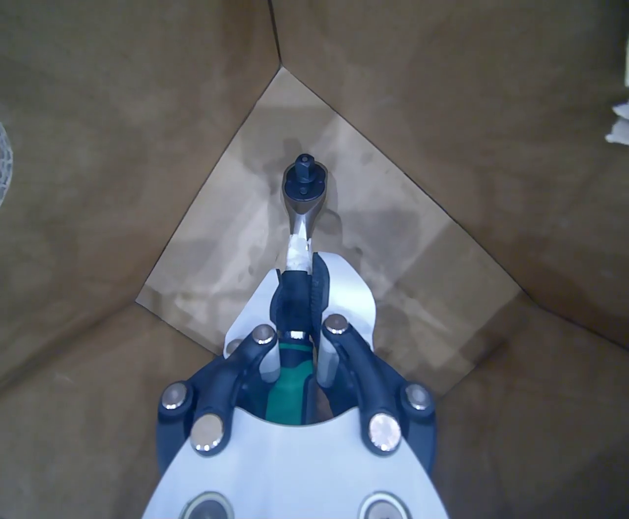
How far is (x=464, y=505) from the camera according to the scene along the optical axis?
0.14m

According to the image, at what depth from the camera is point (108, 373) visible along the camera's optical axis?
0.14 metres

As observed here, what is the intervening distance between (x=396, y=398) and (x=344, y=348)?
0.02m

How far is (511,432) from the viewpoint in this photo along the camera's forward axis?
0.15 meters

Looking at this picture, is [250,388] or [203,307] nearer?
[250,388]

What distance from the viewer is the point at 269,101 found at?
16.9 cm

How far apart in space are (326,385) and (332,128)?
0.17 metres

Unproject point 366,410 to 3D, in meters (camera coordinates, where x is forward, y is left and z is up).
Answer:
(0.064, -0.016, -0.041)

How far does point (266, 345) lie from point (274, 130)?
154 millimetres

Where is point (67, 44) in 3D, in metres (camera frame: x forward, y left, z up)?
(0.061, 0.070, 0.063)

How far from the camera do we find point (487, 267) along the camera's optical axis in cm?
20.3

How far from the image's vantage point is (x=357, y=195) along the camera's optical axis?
0.18 metres

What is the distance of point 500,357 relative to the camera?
0.668 feet

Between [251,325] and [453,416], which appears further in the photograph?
[453,416]

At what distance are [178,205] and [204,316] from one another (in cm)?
9.7

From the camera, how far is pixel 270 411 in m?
0.09

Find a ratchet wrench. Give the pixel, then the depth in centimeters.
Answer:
[302, 194], 14.4 centimeters
